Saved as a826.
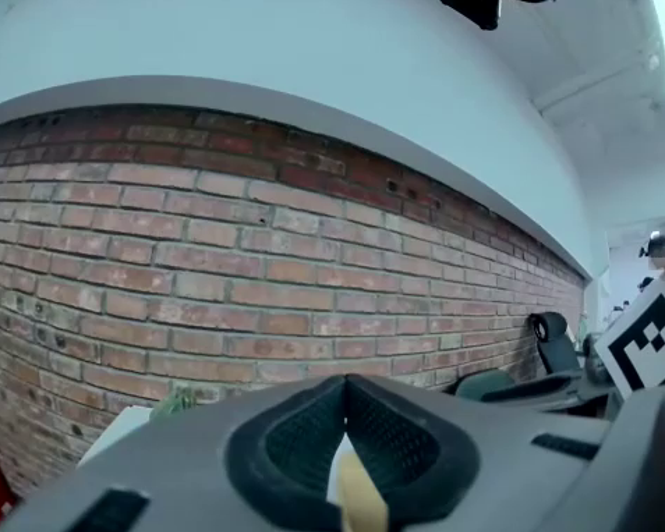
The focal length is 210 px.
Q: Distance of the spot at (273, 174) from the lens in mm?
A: About 470 millimetres.
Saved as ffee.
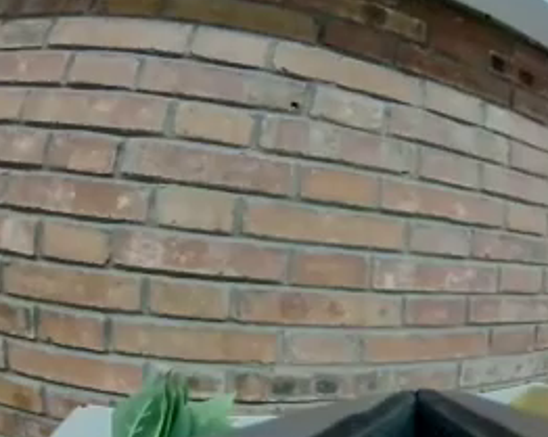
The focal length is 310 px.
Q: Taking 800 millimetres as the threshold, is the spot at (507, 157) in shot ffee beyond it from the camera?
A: No.
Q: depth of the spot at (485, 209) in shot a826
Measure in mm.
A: I'd say 751 millimetres.
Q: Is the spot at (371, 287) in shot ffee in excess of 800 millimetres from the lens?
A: No.
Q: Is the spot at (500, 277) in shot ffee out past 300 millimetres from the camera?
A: Yes.
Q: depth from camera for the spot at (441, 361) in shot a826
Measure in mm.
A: The spot at (441, 361) in shot a826 sits about 591 millimetres away.
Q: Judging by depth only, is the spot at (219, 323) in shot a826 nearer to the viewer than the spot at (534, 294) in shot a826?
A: Yes.
